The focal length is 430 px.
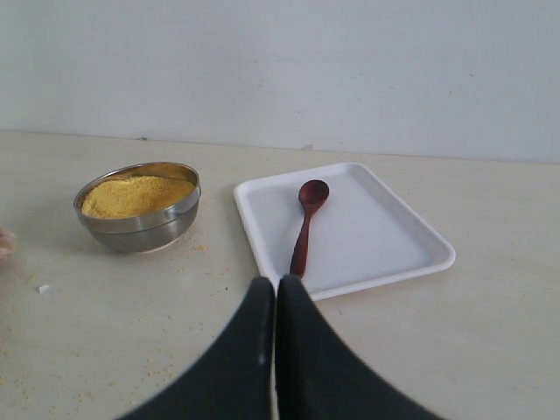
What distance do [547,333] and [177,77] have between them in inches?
24.24

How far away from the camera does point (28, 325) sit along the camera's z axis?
1.357 ft

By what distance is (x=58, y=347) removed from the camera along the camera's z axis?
15.17 inches

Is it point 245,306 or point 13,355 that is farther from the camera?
point 13,355

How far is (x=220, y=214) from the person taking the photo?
1.837 ft

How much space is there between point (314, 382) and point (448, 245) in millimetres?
415

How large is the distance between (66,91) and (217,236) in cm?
49.9

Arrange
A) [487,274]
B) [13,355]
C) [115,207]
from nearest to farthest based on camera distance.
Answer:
1. [13,355]
2. [487,274]
3. [115,207]

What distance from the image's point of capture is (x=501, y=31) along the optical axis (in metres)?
0.540

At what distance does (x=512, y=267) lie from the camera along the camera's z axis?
0.425m

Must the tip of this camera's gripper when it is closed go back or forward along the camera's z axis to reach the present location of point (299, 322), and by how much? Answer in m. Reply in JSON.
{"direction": "back", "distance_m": 0.030}

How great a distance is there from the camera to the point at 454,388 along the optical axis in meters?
0.317

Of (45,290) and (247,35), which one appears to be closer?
(45,290)

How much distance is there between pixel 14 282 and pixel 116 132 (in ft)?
1.370

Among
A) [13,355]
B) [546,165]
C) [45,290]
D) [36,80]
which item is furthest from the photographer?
[36,80]

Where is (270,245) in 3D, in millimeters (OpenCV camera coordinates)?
(-9, 61, 490)

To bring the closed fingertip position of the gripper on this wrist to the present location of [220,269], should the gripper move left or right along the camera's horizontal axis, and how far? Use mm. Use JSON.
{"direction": "left", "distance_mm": 61}

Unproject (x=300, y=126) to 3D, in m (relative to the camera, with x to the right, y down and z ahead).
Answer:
(0.036, -0.107, 0.700)

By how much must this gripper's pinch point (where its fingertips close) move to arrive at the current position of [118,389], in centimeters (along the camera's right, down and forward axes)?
(-12.5, 12.3, 22.1)

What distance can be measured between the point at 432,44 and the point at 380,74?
0.256 feet

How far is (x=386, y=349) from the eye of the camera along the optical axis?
0.353m

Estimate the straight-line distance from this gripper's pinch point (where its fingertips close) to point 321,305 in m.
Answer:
0.293

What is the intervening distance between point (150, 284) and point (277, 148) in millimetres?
360

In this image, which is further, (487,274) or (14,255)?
(14,255)

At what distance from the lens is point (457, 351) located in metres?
0.345

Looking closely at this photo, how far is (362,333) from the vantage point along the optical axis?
368 millimetres

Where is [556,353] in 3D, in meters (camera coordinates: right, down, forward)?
(0.215, 0.125, 0.335)
